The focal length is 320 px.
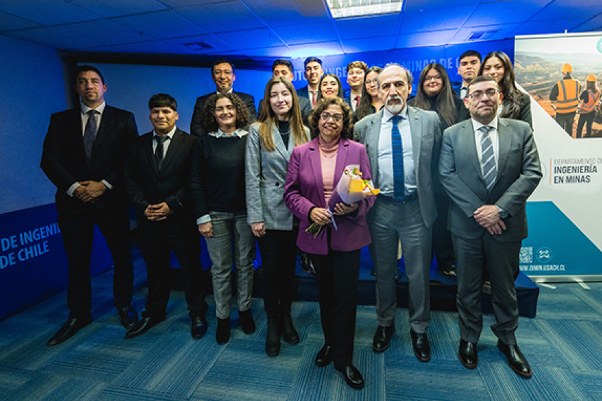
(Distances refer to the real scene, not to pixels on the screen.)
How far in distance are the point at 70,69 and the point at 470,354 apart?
6.84 metres

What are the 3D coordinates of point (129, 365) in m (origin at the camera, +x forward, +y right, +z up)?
(2.18, -1.18, -1.14)

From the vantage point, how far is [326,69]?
611 centimetres

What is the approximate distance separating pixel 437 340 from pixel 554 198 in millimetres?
2023

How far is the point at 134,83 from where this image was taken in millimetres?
5711

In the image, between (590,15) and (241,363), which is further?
(590,15)

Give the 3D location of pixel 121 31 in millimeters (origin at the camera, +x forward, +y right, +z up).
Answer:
(4359, -2476, 2337)

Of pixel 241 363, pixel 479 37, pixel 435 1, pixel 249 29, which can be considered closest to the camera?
pixel 241 363

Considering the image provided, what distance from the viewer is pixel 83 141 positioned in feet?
8.19

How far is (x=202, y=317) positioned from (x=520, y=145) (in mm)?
2546

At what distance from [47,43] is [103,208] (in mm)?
4044

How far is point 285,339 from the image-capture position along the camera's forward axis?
2.35 metres

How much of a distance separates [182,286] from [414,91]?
4893mm

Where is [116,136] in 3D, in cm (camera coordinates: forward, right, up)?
(254, -148, 51)

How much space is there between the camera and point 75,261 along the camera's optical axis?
2.58m

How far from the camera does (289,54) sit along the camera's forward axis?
236 inches

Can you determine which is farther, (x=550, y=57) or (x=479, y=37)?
(x=479, y=37)

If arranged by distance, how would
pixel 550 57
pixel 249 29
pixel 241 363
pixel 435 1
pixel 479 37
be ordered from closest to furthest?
pixel 241 363
pixel 550 57
pixel 435 1
pixel 249 29
pixel 479 37

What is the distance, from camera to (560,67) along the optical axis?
9.98 ft

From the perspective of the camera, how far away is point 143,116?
5805 millimetres

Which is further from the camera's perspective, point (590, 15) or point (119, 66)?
point (119, 66)

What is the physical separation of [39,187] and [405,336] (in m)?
5.56

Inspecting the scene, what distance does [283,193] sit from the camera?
2.02 metres
